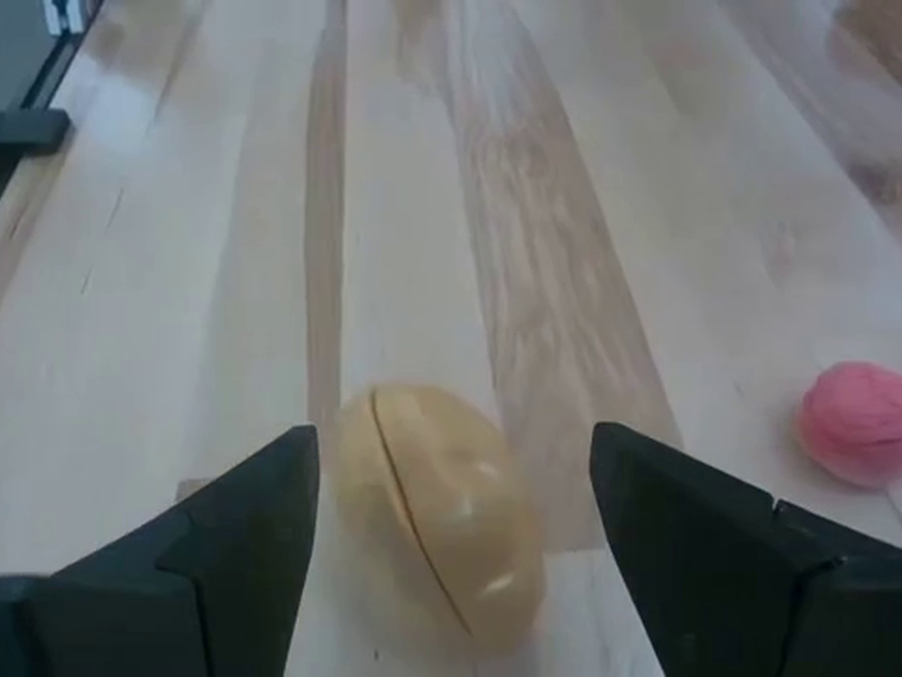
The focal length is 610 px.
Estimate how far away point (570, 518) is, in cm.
15.0
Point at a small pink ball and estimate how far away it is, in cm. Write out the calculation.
Pixel: (870, 410)
Endpoints: (844, 480), (886, 369)
Apparent size = sqrt((886 - 844)^2 + (480 - 369)^2) = 119 px
Actual size ≈ 2.8 cm
Depth = focal length * actual size / apparent size = 610 * 2.8 / 119 = 14.4 cm
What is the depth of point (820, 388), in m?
0.150
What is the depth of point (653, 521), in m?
0.085
